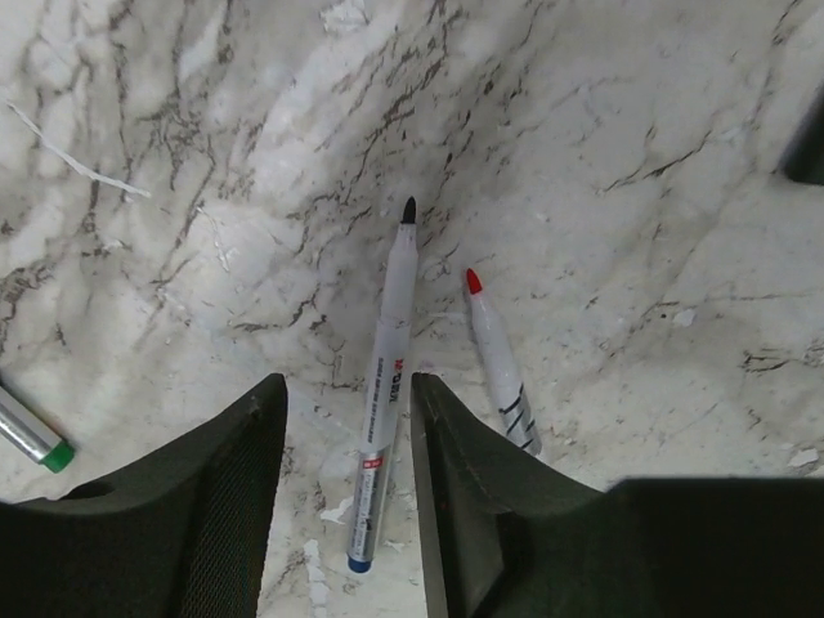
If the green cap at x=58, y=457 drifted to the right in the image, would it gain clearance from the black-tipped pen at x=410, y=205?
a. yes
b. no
b
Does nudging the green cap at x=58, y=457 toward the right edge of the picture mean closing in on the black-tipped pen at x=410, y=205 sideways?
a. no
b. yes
b
